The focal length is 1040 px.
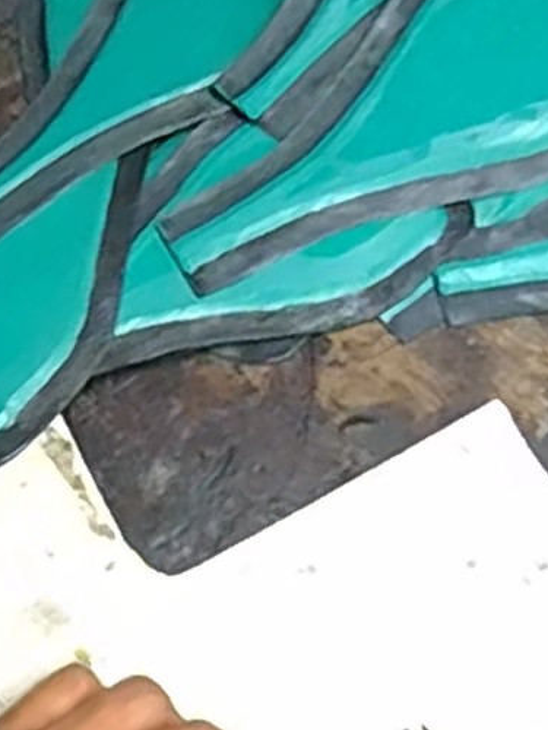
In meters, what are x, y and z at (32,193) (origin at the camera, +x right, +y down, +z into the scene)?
(-0.094, -0.066, 0.396)

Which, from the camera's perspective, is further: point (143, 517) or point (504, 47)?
point (504, 47)

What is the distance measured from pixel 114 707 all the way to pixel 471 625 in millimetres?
117

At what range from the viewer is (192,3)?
442mm

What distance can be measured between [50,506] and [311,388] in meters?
0.11

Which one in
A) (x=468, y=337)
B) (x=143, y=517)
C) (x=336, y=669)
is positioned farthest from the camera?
(x=468, y=337)

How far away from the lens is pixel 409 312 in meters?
0.40

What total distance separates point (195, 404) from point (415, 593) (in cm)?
10.3

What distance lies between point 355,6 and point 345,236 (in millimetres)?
101

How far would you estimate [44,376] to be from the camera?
0.35m

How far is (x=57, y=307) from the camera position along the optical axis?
369 millimetres

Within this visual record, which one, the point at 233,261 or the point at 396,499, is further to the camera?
the point at 233,261

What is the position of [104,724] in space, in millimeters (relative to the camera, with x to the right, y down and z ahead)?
(-44, 92, 276)

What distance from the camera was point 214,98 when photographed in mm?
417

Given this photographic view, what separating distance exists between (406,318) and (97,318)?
0.12 meters

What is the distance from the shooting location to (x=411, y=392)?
390 millimetres

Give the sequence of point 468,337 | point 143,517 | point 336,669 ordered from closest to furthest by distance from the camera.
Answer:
point 336,669, point 143,517, point 468,337

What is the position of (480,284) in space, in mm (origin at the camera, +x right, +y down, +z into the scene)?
(80, -32, 405)

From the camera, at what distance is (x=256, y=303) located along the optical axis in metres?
0.39

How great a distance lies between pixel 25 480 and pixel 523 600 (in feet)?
0.54

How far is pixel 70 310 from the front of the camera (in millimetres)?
369

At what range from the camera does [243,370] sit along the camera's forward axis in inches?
15.22

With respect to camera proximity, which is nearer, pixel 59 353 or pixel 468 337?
pixel 59 353
